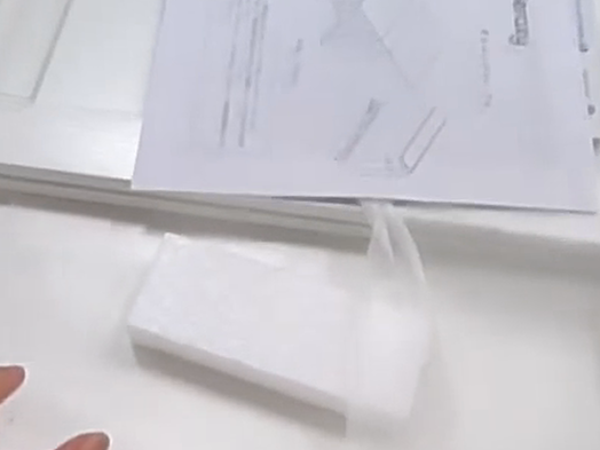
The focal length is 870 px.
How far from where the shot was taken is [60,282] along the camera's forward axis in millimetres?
536

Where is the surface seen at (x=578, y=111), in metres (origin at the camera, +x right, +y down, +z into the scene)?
(0.181, -0.073, 0.557)

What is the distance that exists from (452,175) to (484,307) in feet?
0.28

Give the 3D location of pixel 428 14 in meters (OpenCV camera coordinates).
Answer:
(0.089, -0.146, 0.595)

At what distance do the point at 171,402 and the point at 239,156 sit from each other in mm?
154

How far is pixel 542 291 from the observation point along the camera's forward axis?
0.52 meters

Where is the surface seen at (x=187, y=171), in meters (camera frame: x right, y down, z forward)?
(-0.070, -0.033, 0.540)

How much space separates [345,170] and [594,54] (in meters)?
0.20

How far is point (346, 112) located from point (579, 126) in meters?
0.15

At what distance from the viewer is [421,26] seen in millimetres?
590

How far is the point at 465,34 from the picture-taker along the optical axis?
0.59 metres

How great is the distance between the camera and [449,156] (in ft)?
1.79

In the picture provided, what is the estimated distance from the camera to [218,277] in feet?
1.67

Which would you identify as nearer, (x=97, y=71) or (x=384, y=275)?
(x=384, y=275)

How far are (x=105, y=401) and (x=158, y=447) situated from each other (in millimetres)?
44

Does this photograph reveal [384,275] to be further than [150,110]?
No

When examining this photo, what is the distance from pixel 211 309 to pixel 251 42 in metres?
0.19

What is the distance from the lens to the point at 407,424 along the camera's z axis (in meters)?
0.48

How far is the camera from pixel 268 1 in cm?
60.5

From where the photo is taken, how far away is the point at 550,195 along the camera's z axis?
20.90 inches

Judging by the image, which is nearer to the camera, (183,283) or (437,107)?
(183,283)
